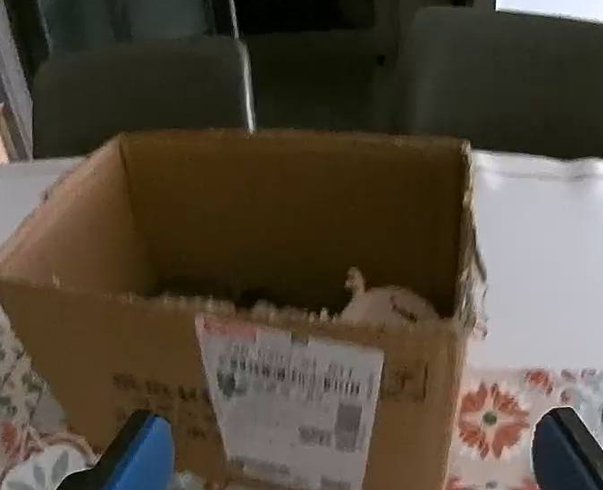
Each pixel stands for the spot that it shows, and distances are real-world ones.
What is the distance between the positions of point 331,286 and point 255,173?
95 mm

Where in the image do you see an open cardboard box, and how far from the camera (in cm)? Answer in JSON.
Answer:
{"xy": [255, 361], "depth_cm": 21.7}

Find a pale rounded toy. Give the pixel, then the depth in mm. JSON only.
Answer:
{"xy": [389, 303], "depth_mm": 331}

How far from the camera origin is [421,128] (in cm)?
74.6

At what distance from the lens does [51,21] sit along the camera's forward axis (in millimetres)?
1571

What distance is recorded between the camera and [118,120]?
27.90 inches

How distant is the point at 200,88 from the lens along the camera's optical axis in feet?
2.188

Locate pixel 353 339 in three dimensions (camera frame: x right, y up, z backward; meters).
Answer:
(0.018, -0.034, -0.195)

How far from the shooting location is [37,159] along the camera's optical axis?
30.35 inches

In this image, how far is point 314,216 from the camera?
34.4 cm

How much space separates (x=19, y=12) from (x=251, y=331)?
1.814m

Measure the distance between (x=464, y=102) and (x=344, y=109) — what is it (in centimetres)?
170.4

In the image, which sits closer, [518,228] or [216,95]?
[518,228]

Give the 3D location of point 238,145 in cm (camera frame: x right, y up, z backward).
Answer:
(-3.9, 6.0, -32.9)

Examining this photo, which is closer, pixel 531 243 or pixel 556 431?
pixel 556 431

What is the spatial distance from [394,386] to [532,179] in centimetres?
40.2

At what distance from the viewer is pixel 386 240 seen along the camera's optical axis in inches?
13.34

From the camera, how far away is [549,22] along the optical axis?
658 mm

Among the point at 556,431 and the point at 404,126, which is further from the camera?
the point at 404,126
